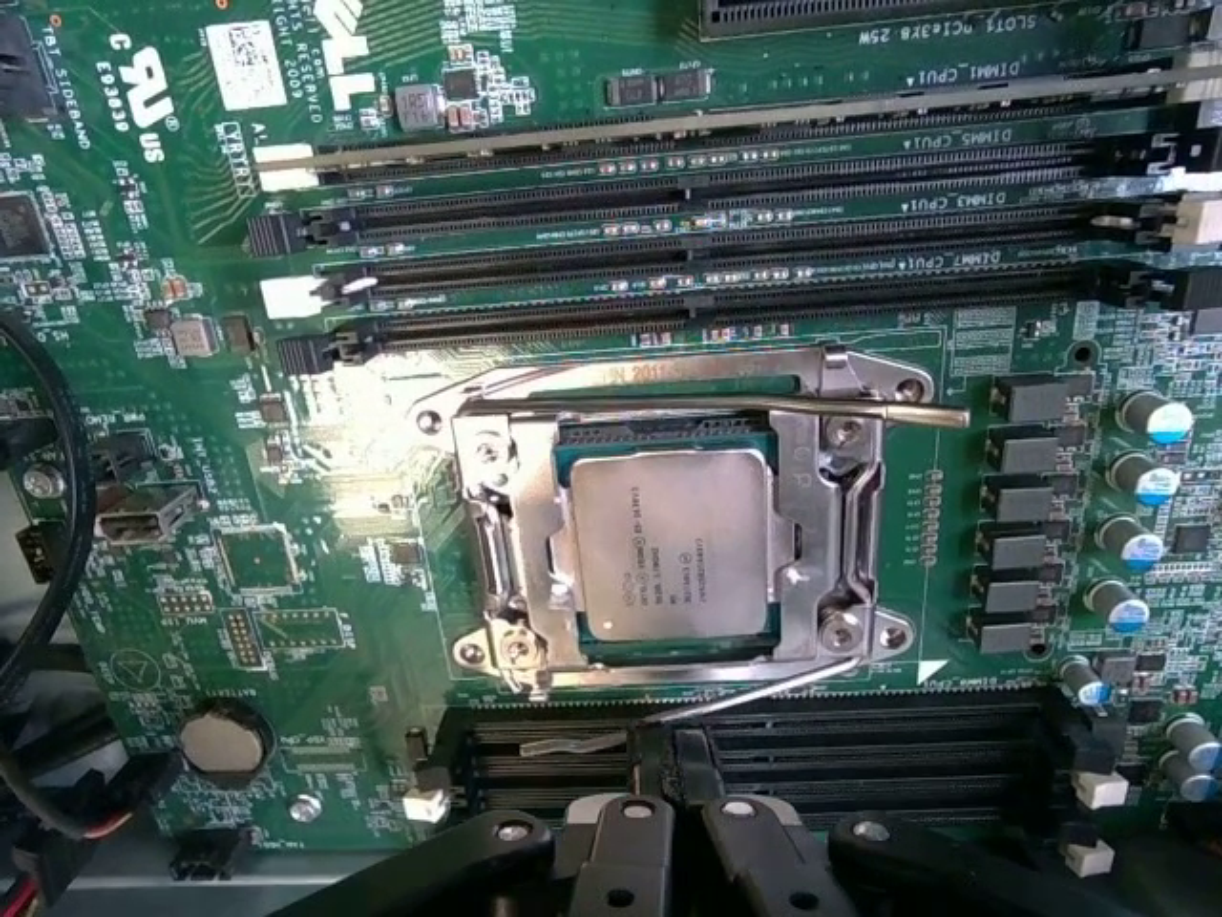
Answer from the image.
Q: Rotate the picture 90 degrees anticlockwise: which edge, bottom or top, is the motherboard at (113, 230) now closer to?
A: bottom
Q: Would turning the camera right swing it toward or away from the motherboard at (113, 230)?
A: away from
